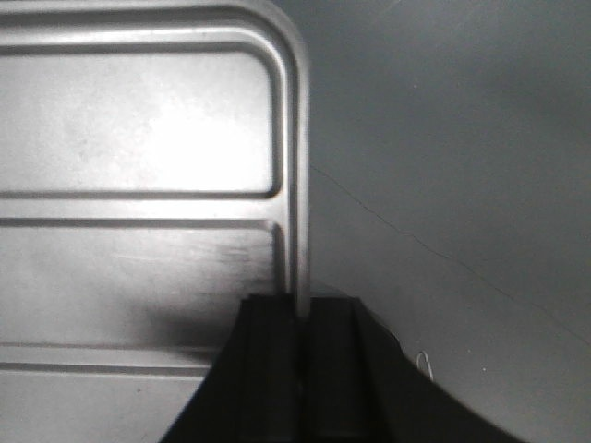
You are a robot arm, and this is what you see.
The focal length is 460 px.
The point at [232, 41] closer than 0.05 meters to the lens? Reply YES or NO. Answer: NO
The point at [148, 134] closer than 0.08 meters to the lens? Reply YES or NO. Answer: NO
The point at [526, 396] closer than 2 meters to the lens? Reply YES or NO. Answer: YES
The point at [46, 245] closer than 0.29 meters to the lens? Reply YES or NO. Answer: YES
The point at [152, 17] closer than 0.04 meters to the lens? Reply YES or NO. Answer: NO
